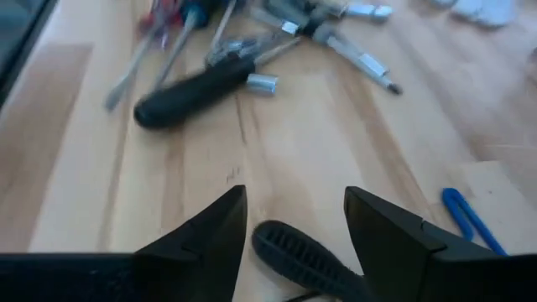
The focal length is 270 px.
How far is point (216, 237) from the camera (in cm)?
6.6
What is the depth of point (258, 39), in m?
0.30
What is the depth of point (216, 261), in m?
0.07
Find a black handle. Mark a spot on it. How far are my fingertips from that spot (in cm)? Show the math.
Where the fingertips would meet: at (298, 198), depth ≈ 10.9 cm
Black handle: at (163, 109), depth ≈ 19.8 cm
Forward = object depth - fingertip depth = 19.8 - 10.9 = 8.9 cm
Right of the fingertips ≈ -9.0 cm
Down from the fingertips ≈ -5.0 cm
Distance = √(forward² + right² + down²) = √(8.9² + (-9.0)² + (-5.0)²) = 13.6 cm
